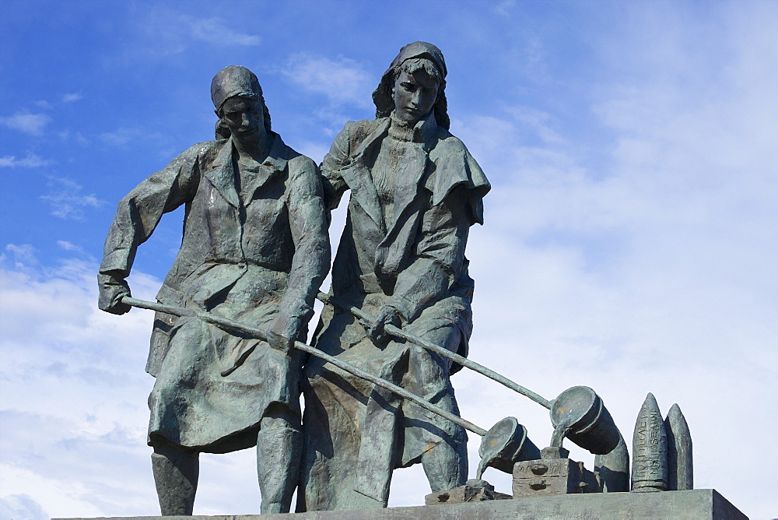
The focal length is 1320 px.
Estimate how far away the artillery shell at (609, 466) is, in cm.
814.8
